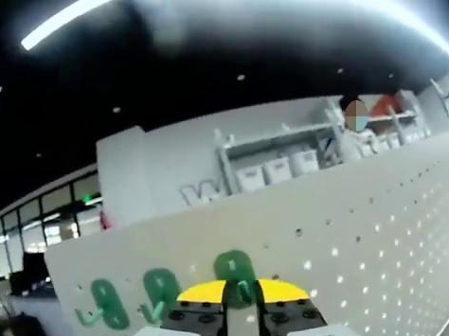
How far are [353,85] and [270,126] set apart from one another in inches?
71.63

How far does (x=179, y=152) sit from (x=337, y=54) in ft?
8.523

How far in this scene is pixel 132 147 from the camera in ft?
8.483

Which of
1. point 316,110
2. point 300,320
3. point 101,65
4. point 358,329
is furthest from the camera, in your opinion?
point 316,110

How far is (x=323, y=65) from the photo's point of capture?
233.5 cm

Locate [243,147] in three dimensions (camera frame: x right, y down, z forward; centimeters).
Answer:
(22.2, -23.1, 231.3)

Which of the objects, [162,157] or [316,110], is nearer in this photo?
[162,157]

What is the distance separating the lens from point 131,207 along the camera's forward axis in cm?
236.5

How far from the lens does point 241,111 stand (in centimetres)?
292.2

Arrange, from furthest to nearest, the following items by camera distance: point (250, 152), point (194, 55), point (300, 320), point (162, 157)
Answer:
point (162, 157) → point (250, 152) → point (194, 55) → point (300, 320)

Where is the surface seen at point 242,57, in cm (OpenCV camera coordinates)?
(18.7, -125.0, 203.5)

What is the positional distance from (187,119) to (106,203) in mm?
1628

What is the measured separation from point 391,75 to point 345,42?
1757mm

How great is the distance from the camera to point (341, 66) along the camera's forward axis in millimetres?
2364

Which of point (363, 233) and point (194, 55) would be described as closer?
point (363, 233)

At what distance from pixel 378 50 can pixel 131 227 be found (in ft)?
11.615

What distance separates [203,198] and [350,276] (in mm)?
2530

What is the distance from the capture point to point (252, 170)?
2082 mm

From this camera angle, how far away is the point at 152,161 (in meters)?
2.694

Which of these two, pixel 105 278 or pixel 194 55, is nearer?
pixel 105 278

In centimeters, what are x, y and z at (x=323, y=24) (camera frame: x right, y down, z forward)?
(106.8, -166.8, 165.4)

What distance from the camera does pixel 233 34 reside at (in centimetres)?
170.0

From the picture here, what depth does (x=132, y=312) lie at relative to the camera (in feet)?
0.356
